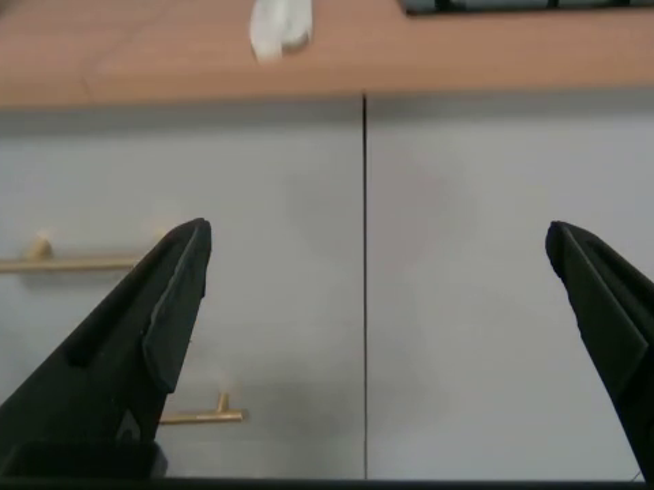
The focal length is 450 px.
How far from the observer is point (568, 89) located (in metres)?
0.263

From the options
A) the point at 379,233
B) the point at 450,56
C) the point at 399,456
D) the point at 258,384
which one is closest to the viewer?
the point at 450,56

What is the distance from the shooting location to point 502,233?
34.7 cm

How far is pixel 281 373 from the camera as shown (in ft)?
1.554

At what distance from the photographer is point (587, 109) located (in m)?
0.273

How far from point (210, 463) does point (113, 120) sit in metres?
0.523

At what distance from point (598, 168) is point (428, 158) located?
0.126 meters

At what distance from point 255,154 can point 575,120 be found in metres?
0.209

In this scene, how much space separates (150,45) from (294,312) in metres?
0.237

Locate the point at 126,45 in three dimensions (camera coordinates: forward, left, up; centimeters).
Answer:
(27.7, 12.3, 12.3)

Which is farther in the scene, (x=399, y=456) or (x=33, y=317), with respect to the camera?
(x=399, y=456)

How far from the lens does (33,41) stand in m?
0.291

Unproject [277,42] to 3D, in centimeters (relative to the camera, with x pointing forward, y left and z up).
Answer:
(24.7, 2.7, 11.2)

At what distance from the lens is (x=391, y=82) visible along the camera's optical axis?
0.249 m

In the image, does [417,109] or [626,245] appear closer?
[417,109]

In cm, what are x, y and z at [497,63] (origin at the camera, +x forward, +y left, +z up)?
(24.7, -9.8, 10.4)

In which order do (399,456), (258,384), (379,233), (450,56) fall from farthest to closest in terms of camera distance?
1. (399,456)
2. (258,384)
3. (379,233)
4. (450,56)

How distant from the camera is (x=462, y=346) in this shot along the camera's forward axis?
45.4cm

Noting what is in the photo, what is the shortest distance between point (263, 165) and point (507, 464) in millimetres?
664

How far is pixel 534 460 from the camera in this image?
693 mm

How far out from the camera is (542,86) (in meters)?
0.254

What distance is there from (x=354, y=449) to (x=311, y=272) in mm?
367

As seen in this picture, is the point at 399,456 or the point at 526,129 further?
the point at 399,456
